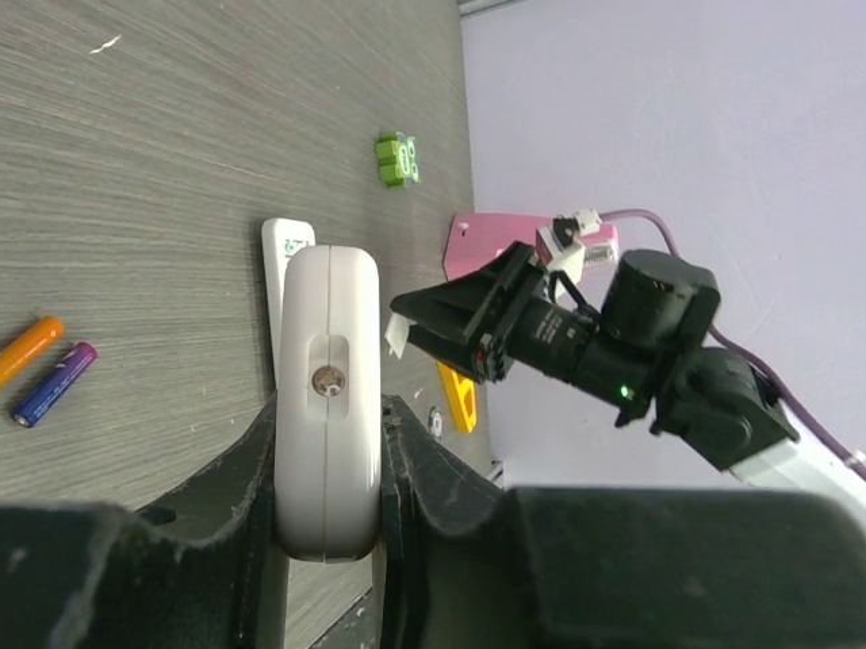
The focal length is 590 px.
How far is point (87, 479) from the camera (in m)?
0.263
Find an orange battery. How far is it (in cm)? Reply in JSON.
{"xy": [2, 368], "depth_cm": 22.3}
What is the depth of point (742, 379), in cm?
42.1
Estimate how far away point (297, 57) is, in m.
0.451
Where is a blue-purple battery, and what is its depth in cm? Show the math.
Location: (81, 357)
Edges: (18, 424), (91, 346)
Size in the image = √((91 − 18)² + (424 − 346)²) = 107 px
Physical size ≈ 4.4 cm
Distance from the camera = focal length × physical size ÷ size in the image = 590 × 4.4 ÷ 107 = 24.3 cm
